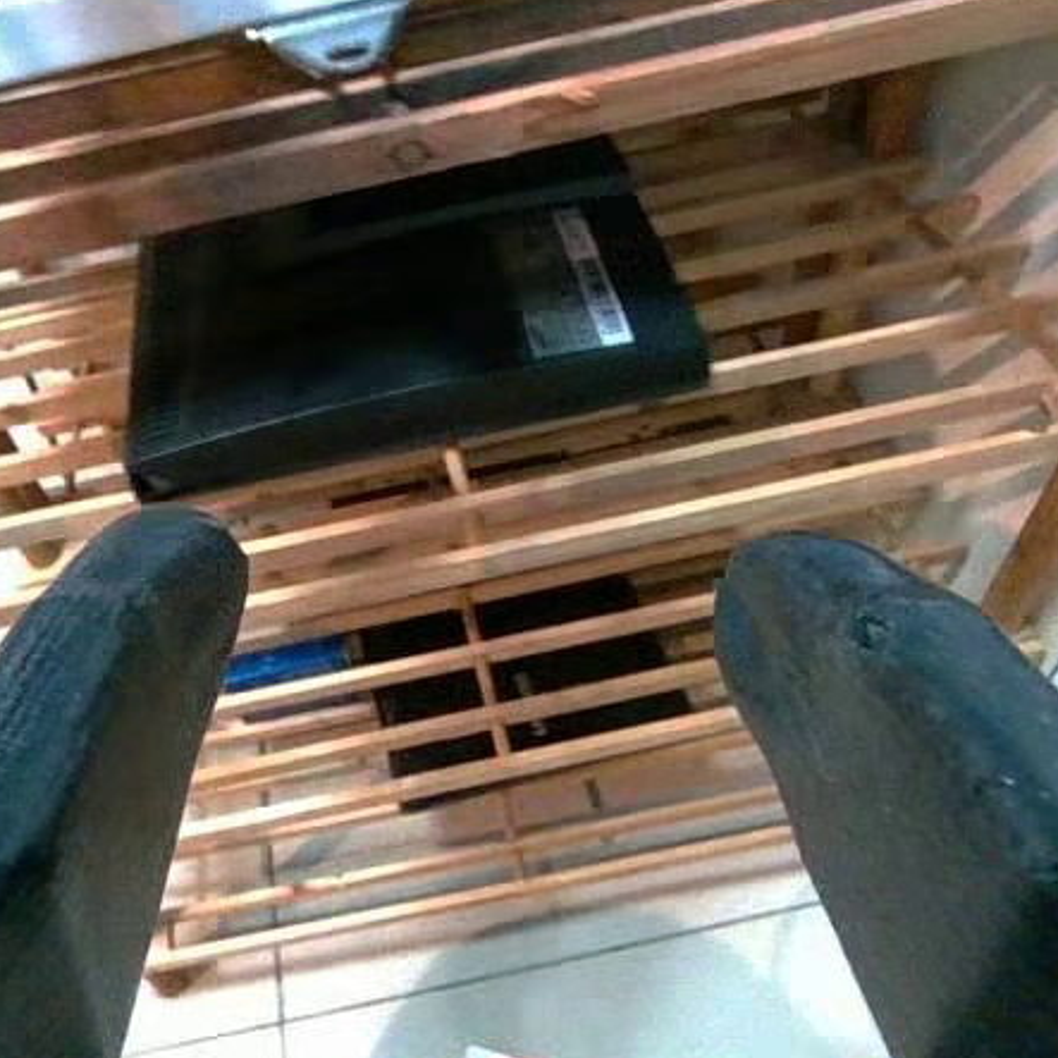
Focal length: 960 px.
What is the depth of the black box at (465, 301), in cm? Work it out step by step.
Physical size ≈ 25.4 cm
Endpoints: (131, 371), (664, 260)
Size in pixels = √((664 − 131)² + (371 − 260)²) = 544 px
Depth = focal length × physical size ÷ size in pixels = 960 × 25.4 ÷ 544 = 44.8 cm
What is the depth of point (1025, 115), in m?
0.438
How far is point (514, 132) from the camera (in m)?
0.265
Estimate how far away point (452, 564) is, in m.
0.408
